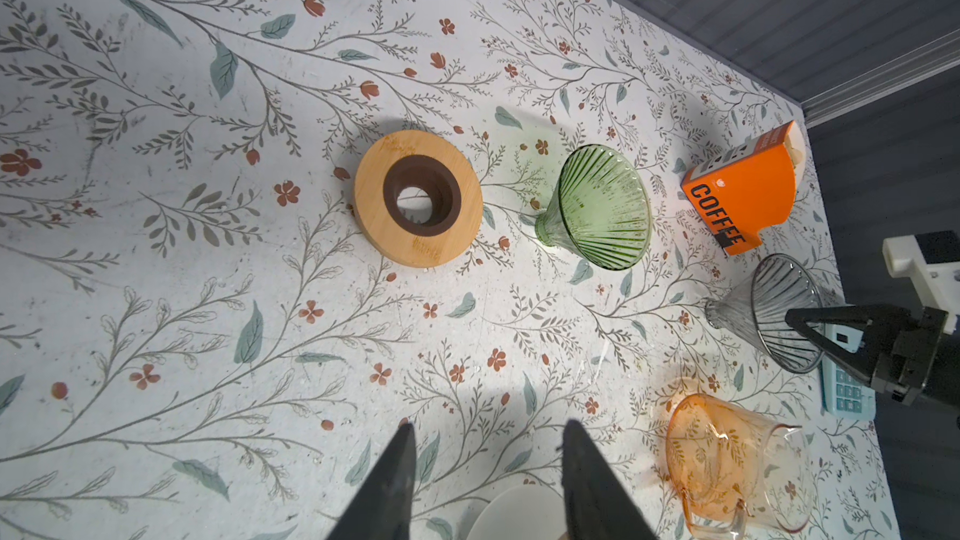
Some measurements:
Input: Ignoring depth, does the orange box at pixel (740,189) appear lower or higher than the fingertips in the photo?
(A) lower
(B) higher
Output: B
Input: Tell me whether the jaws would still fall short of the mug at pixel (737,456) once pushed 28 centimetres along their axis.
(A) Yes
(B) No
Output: B
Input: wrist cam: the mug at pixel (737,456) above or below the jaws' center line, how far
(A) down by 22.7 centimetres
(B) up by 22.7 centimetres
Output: A
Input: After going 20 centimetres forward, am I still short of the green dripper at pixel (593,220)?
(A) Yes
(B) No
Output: A
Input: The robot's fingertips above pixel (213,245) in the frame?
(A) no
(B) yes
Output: A
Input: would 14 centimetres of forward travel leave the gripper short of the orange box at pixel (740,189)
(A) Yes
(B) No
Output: A
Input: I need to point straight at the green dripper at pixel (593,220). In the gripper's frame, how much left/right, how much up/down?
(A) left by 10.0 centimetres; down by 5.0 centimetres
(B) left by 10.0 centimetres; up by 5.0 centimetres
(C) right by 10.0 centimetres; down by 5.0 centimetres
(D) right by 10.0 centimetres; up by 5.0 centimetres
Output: C
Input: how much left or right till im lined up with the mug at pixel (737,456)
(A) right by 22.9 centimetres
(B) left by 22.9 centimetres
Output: A
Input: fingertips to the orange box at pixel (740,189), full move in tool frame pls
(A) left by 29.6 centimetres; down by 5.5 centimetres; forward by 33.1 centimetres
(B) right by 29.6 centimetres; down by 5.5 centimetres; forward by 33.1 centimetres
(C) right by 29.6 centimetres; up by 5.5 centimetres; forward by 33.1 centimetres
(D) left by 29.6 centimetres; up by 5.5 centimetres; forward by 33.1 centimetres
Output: B
